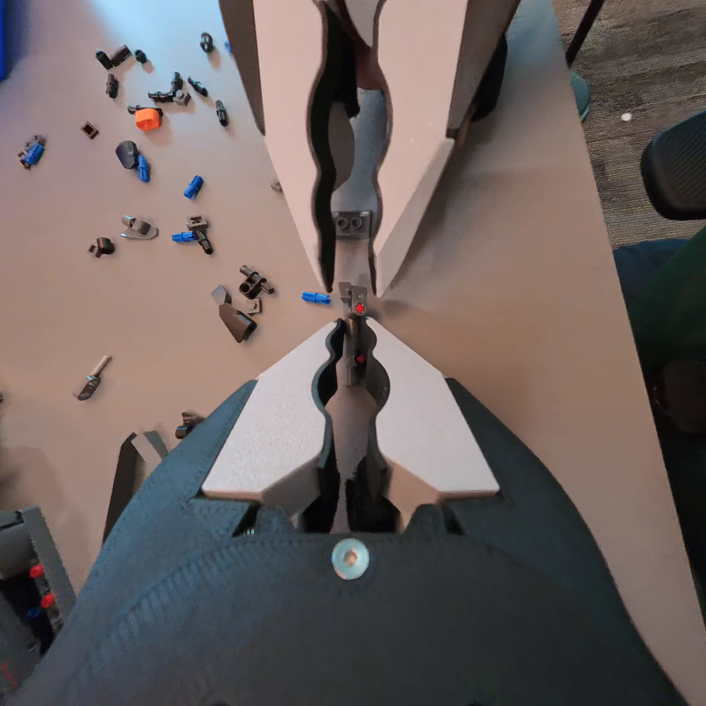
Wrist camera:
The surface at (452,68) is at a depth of 87mm.
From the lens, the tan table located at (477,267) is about 156mm away.
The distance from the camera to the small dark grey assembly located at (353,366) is 146mm.
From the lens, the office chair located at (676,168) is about 206mm away.
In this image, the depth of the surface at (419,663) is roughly 39mm.
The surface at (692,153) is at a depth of 204mm.
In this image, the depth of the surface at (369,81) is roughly 139mm.
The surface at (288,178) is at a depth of 117mm.
